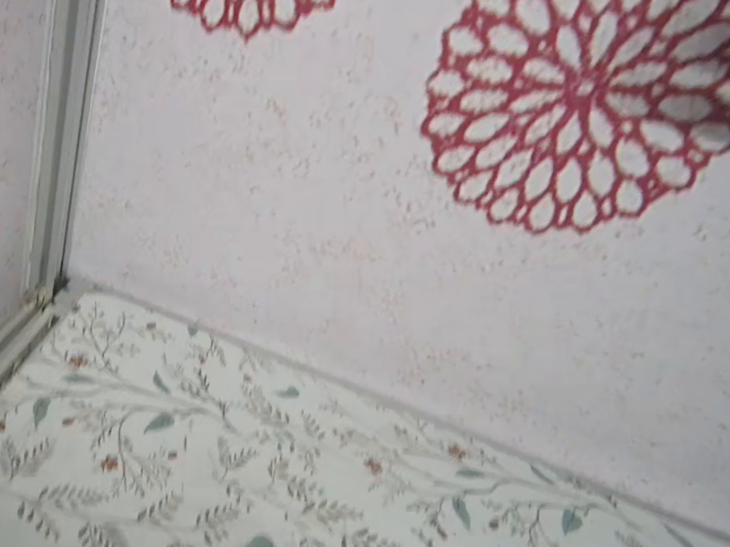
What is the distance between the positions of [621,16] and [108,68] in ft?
1.250

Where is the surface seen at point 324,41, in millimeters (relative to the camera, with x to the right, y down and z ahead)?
(-37, -172, 497)

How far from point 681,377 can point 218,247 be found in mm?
406

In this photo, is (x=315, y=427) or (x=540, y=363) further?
(x=540, y=363)

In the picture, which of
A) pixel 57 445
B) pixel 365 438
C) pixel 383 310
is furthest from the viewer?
pixel 383 310

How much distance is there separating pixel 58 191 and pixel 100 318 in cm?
12.5

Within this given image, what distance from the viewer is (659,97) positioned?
52.6cm

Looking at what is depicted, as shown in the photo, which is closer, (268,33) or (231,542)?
(231,542)

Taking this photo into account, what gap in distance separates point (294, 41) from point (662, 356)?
39.5 centimetres

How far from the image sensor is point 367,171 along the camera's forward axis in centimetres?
53.8

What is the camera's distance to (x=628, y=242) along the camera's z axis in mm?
568

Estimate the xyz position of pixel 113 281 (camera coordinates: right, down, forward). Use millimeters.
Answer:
(-260, 4, 573)

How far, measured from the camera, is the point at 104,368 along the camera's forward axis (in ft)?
1.475

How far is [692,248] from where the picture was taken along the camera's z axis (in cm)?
57.2

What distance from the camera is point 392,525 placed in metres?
0.457

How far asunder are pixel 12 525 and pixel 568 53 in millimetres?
493

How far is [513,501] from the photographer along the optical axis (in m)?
0.544

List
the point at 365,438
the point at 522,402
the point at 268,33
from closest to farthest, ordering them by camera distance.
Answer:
the point at 268,33 → the point at 365,438 → the point at 522,402

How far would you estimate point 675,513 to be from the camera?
2.193 feet

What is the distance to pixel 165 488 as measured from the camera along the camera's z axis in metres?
0.384

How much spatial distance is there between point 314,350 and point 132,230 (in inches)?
8.58

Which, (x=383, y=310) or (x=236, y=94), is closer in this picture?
(x=236, y=94)

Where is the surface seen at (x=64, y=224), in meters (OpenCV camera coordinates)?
(-0.291, -0.052, 0.524)
